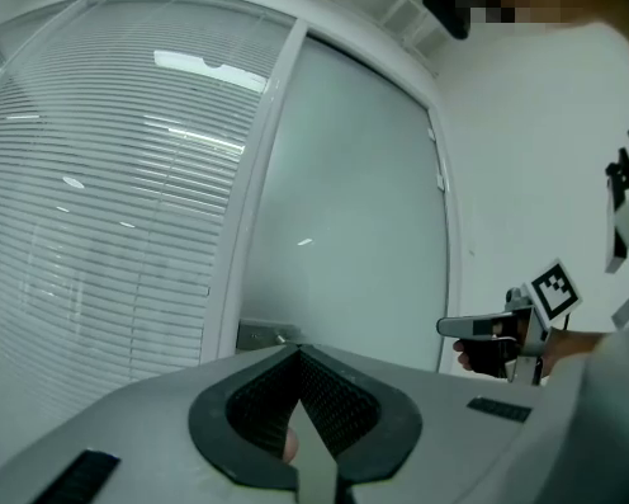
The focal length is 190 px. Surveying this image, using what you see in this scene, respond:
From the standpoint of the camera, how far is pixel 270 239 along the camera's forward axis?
17.61 inches

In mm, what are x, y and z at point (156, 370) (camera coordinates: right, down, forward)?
(-307, 238, 268)

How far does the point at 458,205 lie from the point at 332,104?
0.738m

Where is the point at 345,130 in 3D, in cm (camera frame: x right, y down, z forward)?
(11.4, -41.7, 59.8)

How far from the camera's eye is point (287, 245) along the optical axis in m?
0.465

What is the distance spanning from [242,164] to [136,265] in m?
0.305

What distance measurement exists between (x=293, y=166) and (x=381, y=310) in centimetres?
50.6

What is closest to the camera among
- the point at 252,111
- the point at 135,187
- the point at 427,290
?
the point at 135,187

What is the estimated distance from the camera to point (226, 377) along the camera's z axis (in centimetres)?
6.3

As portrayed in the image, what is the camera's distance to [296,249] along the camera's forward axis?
1.558 ft

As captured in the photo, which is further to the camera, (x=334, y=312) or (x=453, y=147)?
(x=453, y=147)

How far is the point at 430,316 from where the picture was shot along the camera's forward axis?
2.377 feet

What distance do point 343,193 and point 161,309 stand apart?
1.781 feet

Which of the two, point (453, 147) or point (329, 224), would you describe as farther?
point (453, 147)

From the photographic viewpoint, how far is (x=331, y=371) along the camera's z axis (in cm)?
7.9

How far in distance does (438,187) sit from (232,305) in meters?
1.000

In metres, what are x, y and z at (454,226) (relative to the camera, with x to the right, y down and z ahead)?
(0.648, -0.116, 0.795)

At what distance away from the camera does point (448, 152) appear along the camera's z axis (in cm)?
87.7

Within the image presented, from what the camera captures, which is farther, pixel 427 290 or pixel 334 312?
pixel 427 290

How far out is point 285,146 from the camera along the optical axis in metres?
0.487

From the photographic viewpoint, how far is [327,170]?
1.780 ft

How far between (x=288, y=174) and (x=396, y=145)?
53.1 centimetres

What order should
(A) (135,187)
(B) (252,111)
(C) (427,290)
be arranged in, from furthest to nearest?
(C) (427,290) → (B) (252,111) → (A) (135,187)
